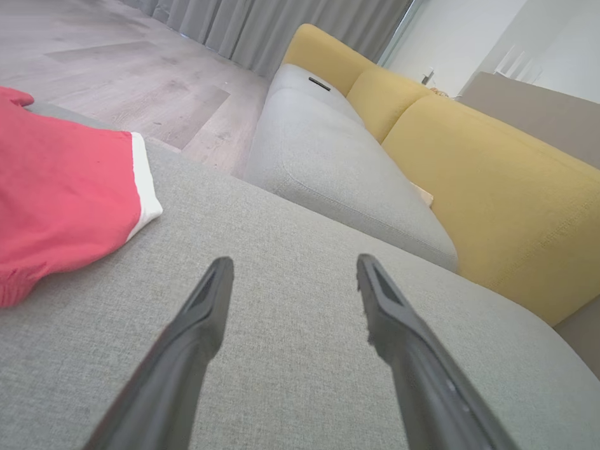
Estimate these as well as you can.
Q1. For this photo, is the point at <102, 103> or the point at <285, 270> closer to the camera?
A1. the point at <285, 270>

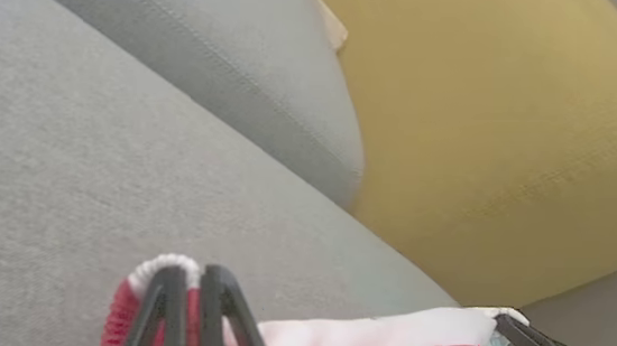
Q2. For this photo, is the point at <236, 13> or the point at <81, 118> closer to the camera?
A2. the point at <81, 118>

